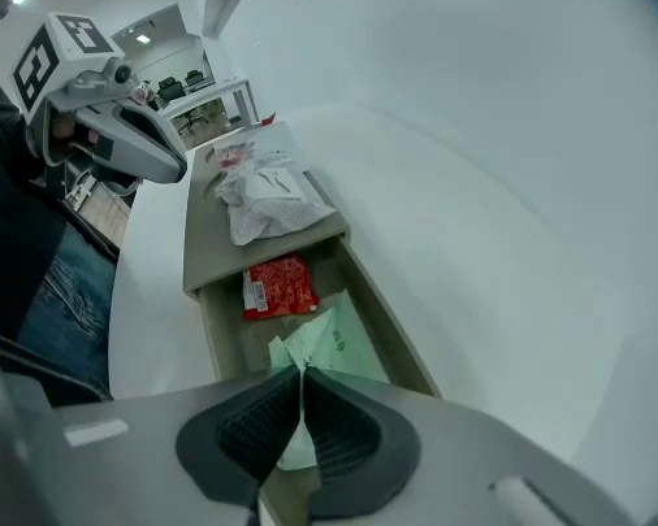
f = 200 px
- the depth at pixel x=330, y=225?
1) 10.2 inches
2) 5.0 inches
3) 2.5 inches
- 2
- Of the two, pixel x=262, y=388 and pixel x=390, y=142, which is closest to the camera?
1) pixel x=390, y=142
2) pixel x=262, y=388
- 2
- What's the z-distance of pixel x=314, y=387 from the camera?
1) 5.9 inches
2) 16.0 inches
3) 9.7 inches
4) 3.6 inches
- 4
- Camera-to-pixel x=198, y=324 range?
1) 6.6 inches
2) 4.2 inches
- 1
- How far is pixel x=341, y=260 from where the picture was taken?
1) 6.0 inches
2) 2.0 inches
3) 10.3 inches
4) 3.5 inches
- 1
